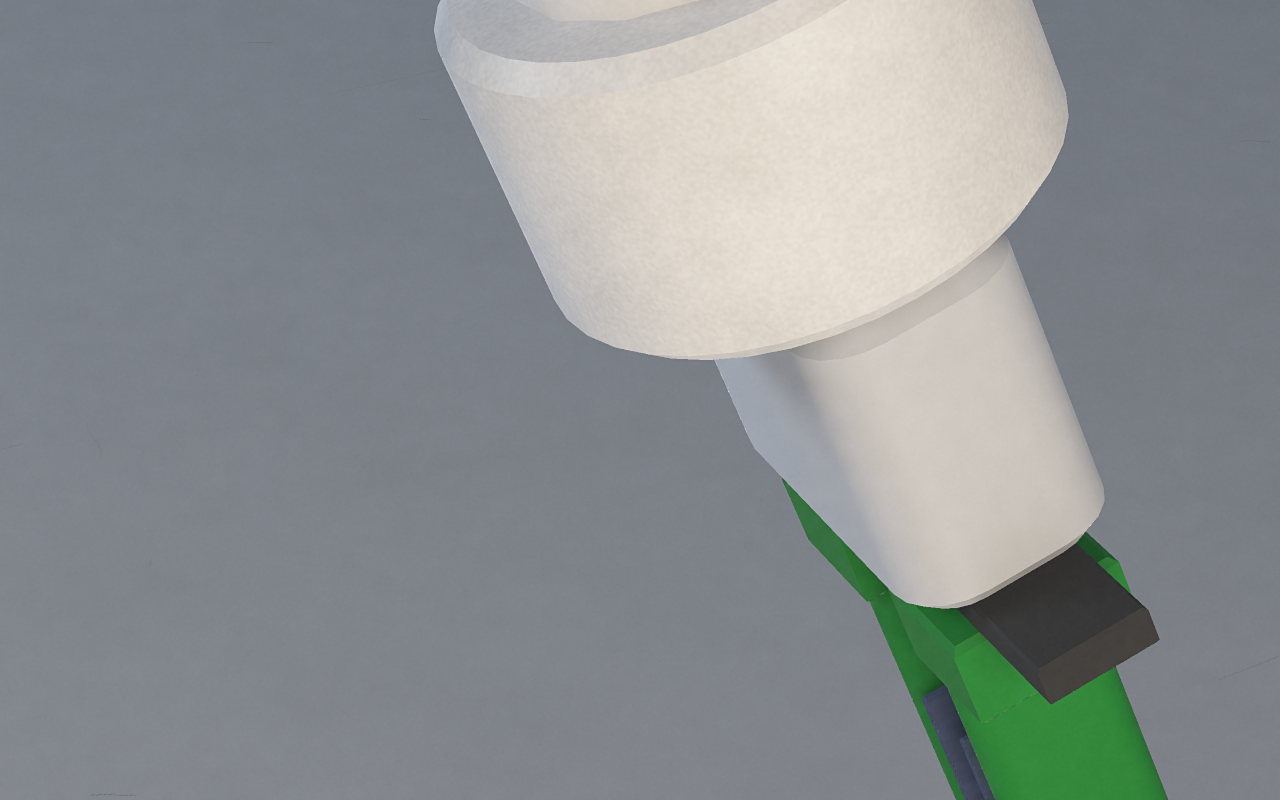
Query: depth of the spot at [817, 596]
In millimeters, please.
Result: 1247mm
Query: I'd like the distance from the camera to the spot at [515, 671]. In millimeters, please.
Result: 1192mm
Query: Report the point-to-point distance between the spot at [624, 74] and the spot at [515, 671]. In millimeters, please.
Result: 763mm
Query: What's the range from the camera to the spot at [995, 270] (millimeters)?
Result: 465mm
